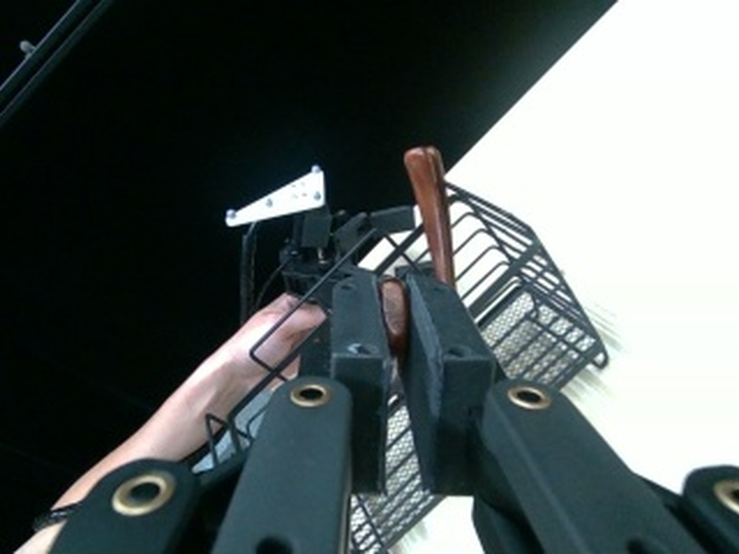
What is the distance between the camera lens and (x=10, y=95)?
0.796m

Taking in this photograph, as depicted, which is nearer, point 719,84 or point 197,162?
point 719,84

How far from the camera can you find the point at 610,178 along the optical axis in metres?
0.416

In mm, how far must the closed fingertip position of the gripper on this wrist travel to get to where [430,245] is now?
189

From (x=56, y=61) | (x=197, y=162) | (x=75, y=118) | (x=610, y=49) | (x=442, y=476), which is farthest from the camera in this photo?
(x=197, y=162)

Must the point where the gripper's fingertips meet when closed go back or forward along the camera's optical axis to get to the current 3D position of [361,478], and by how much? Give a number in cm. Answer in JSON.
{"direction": "back", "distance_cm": 3.4}

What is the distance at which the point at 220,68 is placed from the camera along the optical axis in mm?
925

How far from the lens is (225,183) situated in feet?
3.417

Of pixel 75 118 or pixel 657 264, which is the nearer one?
pixel 657 264

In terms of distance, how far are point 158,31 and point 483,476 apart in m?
0.993

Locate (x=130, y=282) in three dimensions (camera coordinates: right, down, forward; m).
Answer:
(-0.536, 0.013, 1.093)

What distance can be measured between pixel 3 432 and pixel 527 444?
4.368 feet

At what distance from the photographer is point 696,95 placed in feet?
1.351

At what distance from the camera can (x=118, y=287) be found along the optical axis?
42.88 inches

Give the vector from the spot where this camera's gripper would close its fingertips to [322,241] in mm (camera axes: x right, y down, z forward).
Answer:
(-39, -35, 280)

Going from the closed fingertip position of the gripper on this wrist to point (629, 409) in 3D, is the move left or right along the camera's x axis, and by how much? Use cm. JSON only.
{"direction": "right", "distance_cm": 15.1}

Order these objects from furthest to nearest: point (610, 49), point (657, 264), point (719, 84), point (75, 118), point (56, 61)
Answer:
point (75, 118) → point (56, 61) → point (610, 49) → point (719, 84) → point (657, 264)

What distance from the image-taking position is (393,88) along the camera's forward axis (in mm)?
1063

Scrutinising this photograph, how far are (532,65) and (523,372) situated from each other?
3.220ft

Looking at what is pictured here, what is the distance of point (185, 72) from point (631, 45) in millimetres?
739

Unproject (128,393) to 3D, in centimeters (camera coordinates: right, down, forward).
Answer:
(-61.6, 29.8, 124.2)

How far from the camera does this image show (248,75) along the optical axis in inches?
37.34

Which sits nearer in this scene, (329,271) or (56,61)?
(329,271)

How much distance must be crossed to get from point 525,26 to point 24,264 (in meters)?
1.166

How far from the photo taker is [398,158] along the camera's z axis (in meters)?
1.149

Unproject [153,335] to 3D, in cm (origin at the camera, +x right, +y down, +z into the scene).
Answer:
(-52.4, 14.3, 118.5)

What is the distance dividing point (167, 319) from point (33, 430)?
0.387 metres
